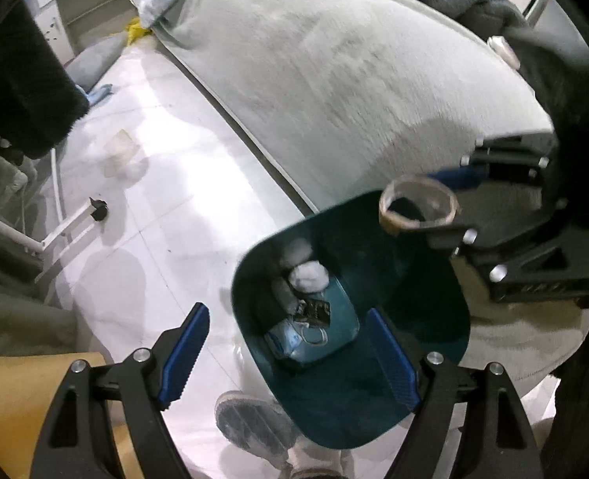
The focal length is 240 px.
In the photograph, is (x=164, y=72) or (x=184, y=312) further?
(x=164, y=72)

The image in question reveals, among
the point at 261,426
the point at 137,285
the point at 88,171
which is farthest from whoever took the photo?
the point at 88,171

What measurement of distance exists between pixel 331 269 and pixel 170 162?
462mm

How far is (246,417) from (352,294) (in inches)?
12.99

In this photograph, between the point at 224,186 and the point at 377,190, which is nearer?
the point at 377,190

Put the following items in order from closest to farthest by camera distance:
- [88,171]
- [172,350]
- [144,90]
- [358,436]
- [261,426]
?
[172,350] < [358,436] < [261,426] < [88,171] < [144,90]

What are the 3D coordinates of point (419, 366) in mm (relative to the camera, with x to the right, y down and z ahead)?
(45, 45, 69)

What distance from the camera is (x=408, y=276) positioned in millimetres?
301

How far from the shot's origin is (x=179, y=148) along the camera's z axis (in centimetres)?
53.7

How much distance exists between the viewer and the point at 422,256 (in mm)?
262

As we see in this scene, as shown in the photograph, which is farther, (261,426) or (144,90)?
(144,90)

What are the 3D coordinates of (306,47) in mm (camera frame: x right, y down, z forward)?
(17, -228, 220)

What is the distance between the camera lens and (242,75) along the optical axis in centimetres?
35.4

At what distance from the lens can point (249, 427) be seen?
1.180 ft

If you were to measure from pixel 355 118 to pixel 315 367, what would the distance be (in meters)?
0.42

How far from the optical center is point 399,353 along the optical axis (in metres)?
0.08

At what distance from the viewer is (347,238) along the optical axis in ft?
1.20

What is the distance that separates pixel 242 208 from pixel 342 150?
0.29 m

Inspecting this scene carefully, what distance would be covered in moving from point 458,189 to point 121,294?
577 millimetres

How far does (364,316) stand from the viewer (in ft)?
1.51

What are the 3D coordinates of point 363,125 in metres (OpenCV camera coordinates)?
(0.074, -0.122, 0.230)

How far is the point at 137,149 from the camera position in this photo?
0.52 meters

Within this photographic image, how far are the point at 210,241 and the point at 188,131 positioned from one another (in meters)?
0.33
